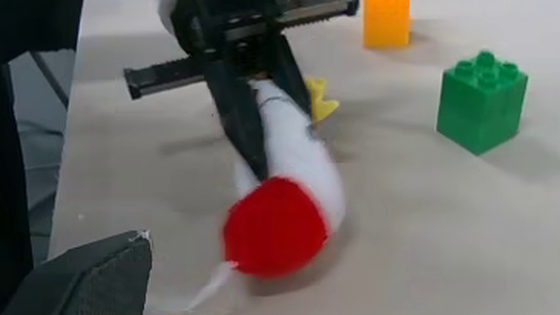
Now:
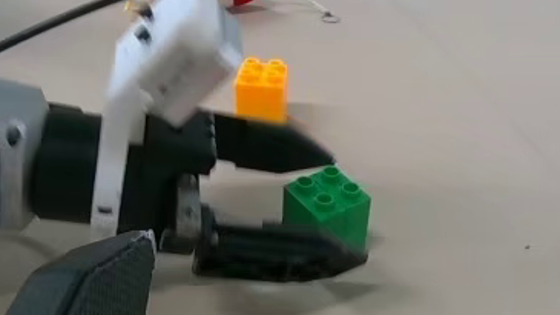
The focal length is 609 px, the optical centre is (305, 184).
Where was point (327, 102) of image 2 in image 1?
[442, 16]
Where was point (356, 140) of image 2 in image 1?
[480, 46]
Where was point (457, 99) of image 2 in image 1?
out of view
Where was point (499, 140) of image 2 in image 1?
out of view
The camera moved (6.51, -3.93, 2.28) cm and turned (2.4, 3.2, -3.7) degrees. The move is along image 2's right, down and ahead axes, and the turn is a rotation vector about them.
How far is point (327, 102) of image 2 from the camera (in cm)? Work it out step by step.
Same point in image 1: (442, 16)
Lens distortion: small
With the camera's turn undone = (442, 16) rotated by (-2.4, -3.2, 3.7) degrees = (415, 53)
Disparity in x = 415 - 327 = 88 px
Pixels from centre = 415 - 305 = 110 px
Depth = (focal length * move right - pixels from centre * move ahead) / disparity = (609 * 6.51 - 110 * 2.28) / 88 = (3964.59 - 250.8) / 88 = 3713.79 / 88 = 42.2 cm
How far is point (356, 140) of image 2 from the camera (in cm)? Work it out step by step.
Same point in image 1: (480, 46)
Lens distortion: small
With the camera's turn undone = (480, 46) rotated by (-2.4, -3.2, 3.7) degrees = (450, 85)
Disparity in x = 450 - 356 = 94 px
Pixels from centre = 450 - 305 = 145 px
Depth = (focal length * move right - pixels from centre * move ahead) / disparity = (609 * 6.51 - 145 * 2.28) / 94 = (3964.59 - 330.6) / 94 = 3633.99 / 94 = 38.7 cm
